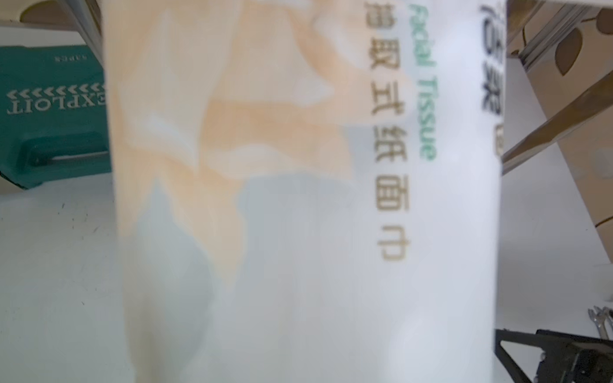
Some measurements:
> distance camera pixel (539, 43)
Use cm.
71.5
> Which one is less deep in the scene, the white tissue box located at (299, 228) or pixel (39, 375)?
white tissue box located at (299, 228)
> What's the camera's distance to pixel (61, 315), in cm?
36.0
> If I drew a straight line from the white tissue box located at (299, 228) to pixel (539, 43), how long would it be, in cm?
92.9
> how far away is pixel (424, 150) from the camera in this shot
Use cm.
5.8
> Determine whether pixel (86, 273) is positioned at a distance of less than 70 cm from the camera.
Yep
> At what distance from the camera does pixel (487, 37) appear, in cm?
6.1
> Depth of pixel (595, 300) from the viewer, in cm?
47.5
